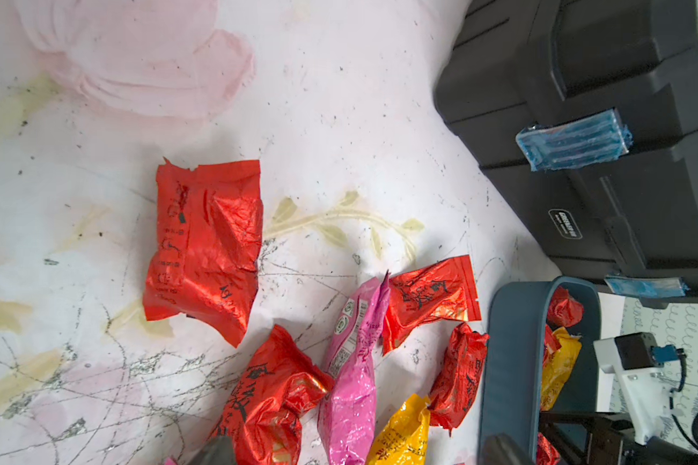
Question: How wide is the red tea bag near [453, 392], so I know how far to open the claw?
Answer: 4.0 cm

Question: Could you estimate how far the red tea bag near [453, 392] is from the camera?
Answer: 31.5 cm

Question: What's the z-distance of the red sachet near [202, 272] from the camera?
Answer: 18.0 cm

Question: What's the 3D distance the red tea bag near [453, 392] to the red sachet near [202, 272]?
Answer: 23.5 cm

